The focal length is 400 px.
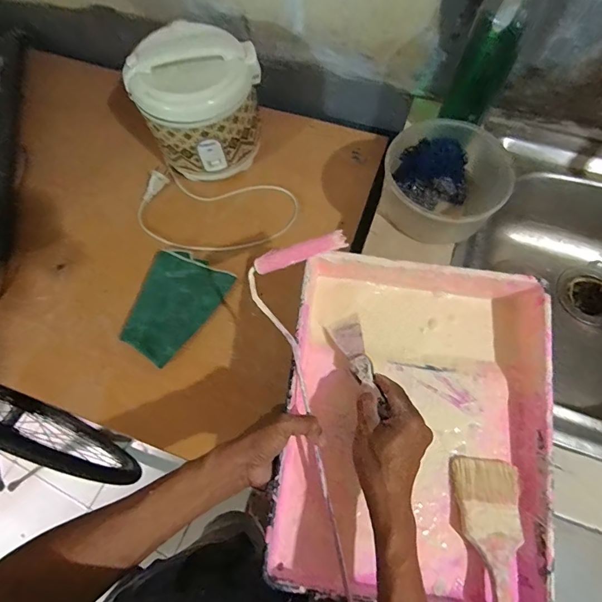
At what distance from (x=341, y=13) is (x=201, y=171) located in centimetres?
34.1

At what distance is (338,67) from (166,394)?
622mm

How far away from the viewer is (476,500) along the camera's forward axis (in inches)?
16.35

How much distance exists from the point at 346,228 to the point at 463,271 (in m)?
0.272

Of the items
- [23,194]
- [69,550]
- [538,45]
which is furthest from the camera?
[23,194]

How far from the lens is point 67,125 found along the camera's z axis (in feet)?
2.850

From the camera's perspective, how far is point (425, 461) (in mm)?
443

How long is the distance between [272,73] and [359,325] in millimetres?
546

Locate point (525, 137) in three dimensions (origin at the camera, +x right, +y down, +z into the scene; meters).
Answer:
(0.385, -0.280, 0.683)

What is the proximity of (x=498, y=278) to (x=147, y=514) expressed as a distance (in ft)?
1.451

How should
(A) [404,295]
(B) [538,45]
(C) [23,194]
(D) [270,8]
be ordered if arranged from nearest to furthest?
(A) [404,295], (B) [538,45], (D) [270,8], (C) [23,194]

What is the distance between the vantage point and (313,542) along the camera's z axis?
41.4 centimetres

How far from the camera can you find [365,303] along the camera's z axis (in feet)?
1.660

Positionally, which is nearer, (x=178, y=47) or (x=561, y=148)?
(x=178, y=47)

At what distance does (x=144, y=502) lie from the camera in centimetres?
36.3

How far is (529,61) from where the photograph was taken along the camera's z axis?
584mm

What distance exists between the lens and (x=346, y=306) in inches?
19.91

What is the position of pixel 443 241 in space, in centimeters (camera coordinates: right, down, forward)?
(20.7, -8.7, 57.7)

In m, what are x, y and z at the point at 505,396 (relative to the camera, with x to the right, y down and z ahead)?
(0.240, 0.111, 0.465)

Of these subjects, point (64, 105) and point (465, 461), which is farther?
point (64, 105)

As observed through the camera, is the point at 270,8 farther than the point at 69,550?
Yes

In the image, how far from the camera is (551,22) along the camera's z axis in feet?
1.760

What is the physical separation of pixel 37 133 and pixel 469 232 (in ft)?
2.823
